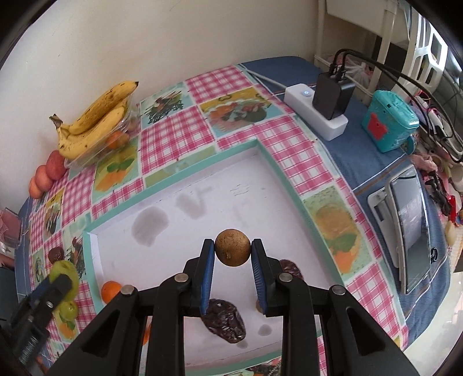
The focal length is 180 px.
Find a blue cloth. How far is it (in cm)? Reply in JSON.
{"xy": [359, 161], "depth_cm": 21.3}
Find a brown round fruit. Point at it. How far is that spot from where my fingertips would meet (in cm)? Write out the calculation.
Where the fingertips would meet: pixel (232, 247), depth ~ 12.9 cm
Brown round fruit: pixel (232, 245), depth ~ 11.5 cm
Ahead = object depth - fingertip depth = 11.5 - 12.9 = -1.4 cm
Right of the fingertips ~ 0.0 cm
Down from the fingertips ~ -0.5 cm
Total distance = sqrt(ahead**2 + right**2 + down**2) = sqrt((-1.4)**2 + 0.0**2 + (-0.5)**2) = 1.5 cm
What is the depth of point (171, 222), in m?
0.217
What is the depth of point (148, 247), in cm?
20.9
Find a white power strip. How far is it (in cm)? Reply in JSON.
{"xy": [298, 95], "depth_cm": 24.4}
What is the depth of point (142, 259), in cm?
20.4
